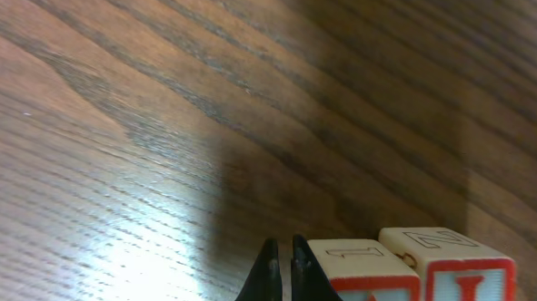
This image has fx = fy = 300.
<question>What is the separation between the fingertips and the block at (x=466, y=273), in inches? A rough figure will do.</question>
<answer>The gap from the gripper tips to the block at (x=466, y=273) is around 2 in.</answer>
